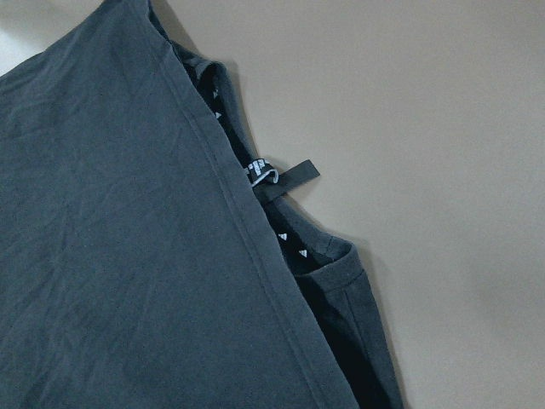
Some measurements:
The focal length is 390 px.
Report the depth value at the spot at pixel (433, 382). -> 21.7 centimetres
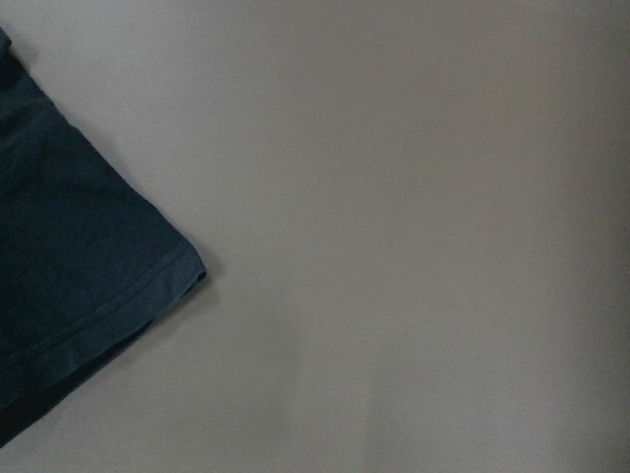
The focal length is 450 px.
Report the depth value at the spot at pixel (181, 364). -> 23.9 centimetres
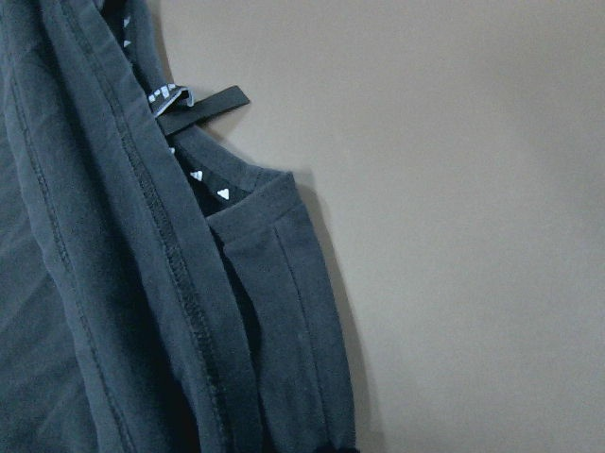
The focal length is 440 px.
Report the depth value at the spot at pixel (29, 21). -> 26.8 centimetres
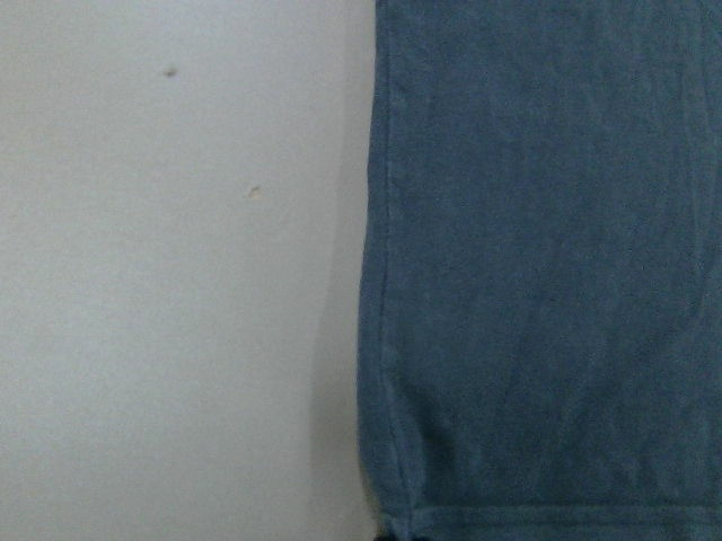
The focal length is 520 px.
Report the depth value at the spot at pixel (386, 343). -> 17.2 centimetres
